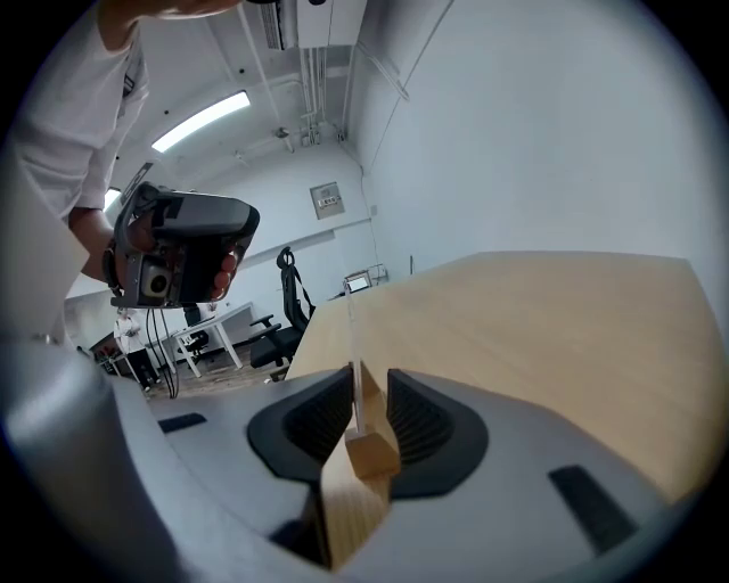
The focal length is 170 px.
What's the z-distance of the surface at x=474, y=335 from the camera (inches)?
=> 9.8 in
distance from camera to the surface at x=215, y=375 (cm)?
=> 183.1 cm
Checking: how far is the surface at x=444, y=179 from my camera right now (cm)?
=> 97.5 cm
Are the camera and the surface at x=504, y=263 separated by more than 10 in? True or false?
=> True
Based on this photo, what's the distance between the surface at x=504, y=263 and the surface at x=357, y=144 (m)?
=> 2.729 m
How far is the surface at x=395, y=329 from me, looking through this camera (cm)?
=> 34.8 cm
